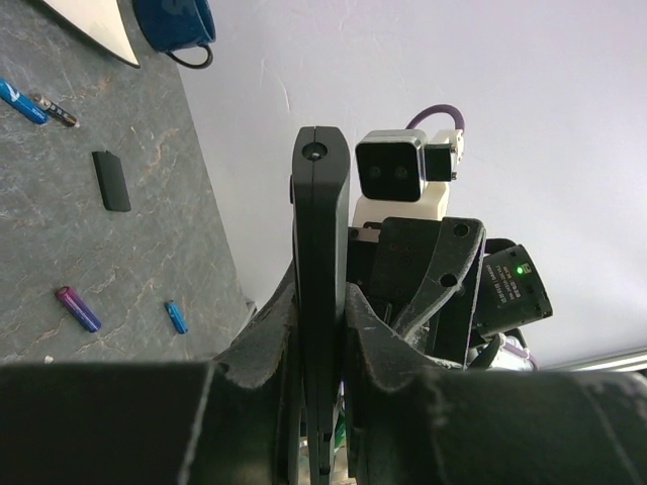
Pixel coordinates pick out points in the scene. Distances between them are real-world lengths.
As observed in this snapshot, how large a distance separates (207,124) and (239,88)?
8.6cm

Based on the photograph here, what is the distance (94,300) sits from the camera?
1.066 feet

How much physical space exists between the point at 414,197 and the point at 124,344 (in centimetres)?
28.4

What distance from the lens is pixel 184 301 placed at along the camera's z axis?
49.2cm

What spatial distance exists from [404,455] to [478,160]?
2.555 feet

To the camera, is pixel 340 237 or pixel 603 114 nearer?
pixel 340 237

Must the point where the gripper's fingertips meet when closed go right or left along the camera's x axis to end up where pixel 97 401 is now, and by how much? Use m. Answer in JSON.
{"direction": "left", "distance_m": 0.016}

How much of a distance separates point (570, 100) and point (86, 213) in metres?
0.791

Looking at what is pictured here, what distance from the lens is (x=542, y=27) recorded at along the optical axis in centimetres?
69.2

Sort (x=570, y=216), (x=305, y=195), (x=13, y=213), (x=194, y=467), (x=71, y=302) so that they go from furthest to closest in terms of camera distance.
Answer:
(x=570, y=216), (x=71, y=302), (x=13, y=213), (x=305, y=195), (x=194, y=467)

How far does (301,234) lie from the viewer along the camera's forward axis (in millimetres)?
85

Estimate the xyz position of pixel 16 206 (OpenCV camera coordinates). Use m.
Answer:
(-0.214, -0.025, 0.268)

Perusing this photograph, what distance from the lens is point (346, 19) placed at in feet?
2.276

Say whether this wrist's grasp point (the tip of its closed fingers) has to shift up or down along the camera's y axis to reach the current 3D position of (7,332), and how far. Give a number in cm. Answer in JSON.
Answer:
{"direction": "down", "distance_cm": 3.5}

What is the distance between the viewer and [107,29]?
16.36 inches

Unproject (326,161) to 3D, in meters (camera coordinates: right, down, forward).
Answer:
(-0.001, -0.018, 0.086)

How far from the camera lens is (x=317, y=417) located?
125mm

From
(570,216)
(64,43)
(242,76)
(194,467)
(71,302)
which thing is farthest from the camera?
(570,216)

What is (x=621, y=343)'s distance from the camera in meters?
0.831

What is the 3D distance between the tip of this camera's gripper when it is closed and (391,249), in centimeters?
9.9

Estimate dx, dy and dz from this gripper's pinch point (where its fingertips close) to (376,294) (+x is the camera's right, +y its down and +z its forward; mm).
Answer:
(30, 10, 83)

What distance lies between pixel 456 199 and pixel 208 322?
1.659 ft

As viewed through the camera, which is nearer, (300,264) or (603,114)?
(300,264)

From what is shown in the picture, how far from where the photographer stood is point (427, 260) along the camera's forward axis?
0.228 metres

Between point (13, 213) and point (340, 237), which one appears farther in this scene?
point (13, 213)

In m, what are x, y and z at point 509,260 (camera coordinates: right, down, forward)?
(0.125, 0.012, 0.275)

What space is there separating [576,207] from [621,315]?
0.259m
